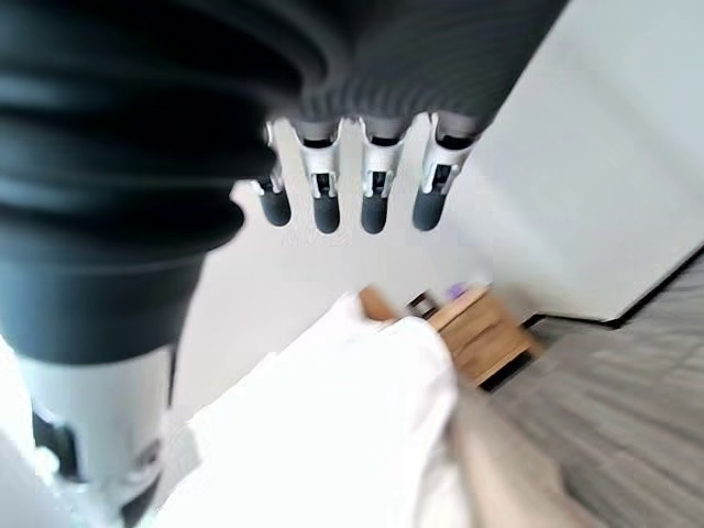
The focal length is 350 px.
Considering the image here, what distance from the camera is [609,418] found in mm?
1005

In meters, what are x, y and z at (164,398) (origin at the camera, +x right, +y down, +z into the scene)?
(-0.043, 0.030, 0.087)

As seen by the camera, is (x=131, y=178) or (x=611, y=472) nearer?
(x=131, y=178)

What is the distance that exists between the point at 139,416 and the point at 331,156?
4.37 inches

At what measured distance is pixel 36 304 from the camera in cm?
5.6

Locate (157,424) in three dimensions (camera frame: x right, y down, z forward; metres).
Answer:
(-0.045, 0.036, 0.089)

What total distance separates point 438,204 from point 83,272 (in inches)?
5.38

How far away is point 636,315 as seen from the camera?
52.97 inches

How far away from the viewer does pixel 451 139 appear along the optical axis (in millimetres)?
114

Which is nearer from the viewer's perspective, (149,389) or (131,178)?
(131,178)

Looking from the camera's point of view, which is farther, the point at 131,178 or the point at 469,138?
the point at 469,138

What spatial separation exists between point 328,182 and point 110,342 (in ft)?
0.37

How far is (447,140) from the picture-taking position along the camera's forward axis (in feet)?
0.38

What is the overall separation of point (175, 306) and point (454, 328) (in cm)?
165.4

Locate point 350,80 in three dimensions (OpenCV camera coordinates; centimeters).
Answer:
(0.3, -4.0, 6.9)

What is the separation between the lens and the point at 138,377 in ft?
0.23

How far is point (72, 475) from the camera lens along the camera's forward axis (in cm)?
7.2

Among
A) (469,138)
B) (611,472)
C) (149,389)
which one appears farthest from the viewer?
(611,472)

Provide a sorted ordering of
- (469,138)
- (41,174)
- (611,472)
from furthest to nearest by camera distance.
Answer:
1. (611,472)
2. (469,138)
3. (41,174)

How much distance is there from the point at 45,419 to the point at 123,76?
6.4cm

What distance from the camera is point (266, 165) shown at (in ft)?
0.22

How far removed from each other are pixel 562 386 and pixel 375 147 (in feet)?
4.74

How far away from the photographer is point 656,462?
810 millimetres
